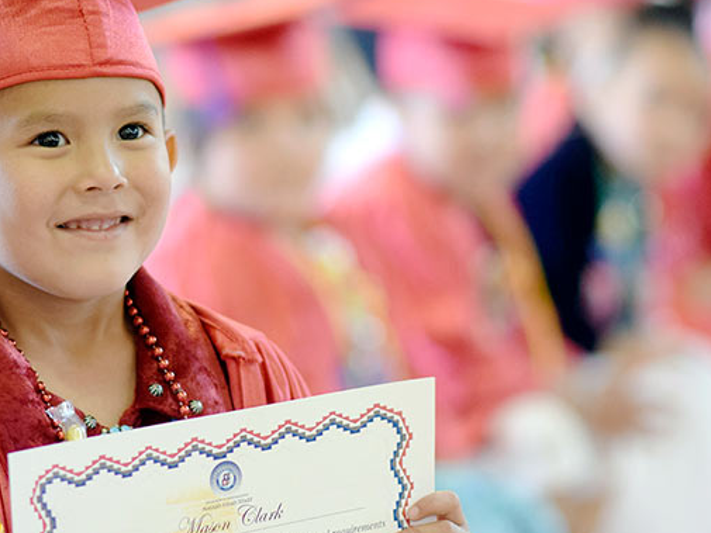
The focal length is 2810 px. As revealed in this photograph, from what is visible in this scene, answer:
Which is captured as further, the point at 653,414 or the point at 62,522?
the point at 653,414

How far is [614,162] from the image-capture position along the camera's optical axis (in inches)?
266

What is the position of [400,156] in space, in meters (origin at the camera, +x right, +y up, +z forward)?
(0.10, 0.23, 5.99)

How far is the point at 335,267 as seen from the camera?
5614 millimetres

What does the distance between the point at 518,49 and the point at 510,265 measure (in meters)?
0.55

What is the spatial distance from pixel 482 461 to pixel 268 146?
3.70 feet

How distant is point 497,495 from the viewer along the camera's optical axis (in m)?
5.44

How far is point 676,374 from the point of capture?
6.52 meters

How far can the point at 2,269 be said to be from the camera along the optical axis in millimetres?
2447

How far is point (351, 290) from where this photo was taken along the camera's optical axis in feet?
18.5

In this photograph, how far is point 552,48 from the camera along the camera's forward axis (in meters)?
7.21

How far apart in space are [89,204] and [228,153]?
2622mm

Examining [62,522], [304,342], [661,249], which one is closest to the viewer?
[62,522]

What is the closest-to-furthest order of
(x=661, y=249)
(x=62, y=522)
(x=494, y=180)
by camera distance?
(x=62, y=522), (x=494, y=180), (x=661, y=249)

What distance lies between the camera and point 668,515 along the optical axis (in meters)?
6.33

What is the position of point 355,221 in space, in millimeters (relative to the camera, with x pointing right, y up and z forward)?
(0, 93, 5825)

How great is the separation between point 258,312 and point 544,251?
1.95 meters

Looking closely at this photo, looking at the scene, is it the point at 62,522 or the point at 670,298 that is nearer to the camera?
the point at 62,522

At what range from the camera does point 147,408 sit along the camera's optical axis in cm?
246

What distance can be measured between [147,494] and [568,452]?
3.77m

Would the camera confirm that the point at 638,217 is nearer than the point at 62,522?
No

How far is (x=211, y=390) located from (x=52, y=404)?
6.7 inches

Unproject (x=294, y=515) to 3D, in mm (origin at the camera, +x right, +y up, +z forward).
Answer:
(-50, -205, 2309)
